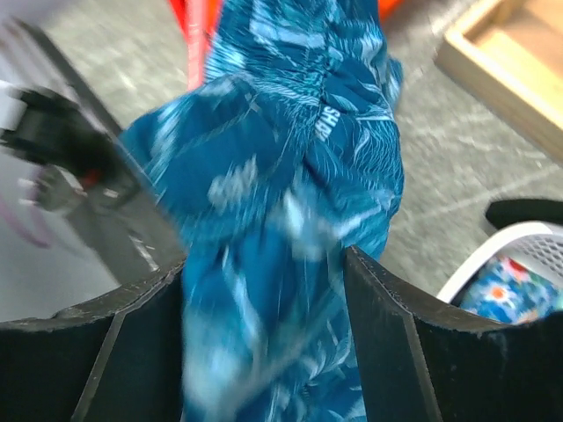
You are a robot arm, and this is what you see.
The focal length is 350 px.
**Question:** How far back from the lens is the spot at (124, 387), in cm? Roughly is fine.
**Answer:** 7 cm

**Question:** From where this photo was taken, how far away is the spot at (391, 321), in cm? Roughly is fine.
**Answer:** 8 cm

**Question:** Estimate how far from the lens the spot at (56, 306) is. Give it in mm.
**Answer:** 479 mm

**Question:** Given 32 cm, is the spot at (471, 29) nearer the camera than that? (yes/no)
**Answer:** no

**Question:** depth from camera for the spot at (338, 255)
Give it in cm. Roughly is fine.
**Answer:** 15 cm

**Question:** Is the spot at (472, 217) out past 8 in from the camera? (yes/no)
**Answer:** yes

